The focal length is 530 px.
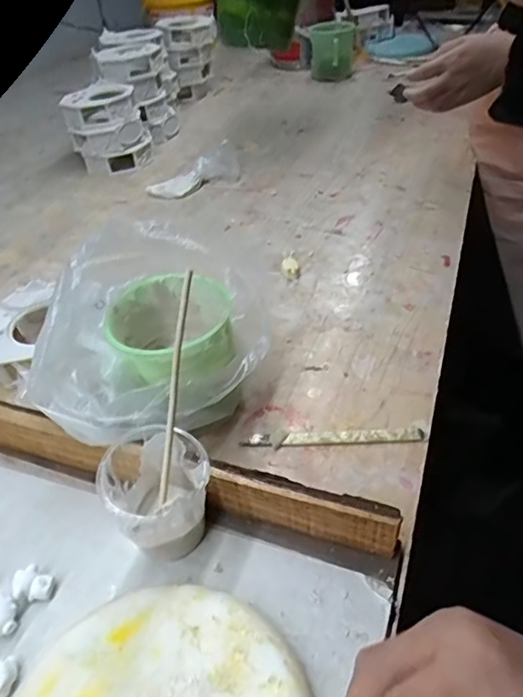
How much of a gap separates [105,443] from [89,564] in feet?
0.27

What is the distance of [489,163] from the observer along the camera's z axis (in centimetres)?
78.2

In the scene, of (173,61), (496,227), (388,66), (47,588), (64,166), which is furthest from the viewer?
(388,66)

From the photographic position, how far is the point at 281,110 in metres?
0.97

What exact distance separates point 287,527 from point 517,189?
0.65 metres

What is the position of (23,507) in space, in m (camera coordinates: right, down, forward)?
(-0.180, 0.120, 0.397)

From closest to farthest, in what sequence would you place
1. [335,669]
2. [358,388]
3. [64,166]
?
1. [335,669]
2. [358,388]
3. [64,166]

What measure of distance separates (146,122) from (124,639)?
838 mm

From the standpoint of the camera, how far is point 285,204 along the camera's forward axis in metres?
0.73

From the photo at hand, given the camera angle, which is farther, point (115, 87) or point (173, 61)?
point (173, 61)

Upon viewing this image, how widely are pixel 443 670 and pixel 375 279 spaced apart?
42.2 centimetres

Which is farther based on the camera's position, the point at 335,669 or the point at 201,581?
the point at 201,581

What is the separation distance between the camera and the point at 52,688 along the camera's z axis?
28.6 cm

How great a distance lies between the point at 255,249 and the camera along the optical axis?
0.65 metres

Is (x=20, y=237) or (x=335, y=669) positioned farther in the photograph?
(x=20, y=237)

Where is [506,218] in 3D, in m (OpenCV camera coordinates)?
(0.373, -0.198, 0.801)

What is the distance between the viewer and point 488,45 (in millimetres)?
623

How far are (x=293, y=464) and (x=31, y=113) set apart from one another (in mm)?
1055

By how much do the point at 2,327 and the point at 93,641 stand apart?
322 millimetres

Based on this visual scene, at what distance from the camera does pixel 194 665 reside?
0.29 metres

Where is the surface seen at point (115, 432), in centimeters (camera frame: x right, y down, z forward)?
(-10.2, 5.9, 36.7)

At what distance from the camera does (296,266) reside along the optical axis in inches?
23.98

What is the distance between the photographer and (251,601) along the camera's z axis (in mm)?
329
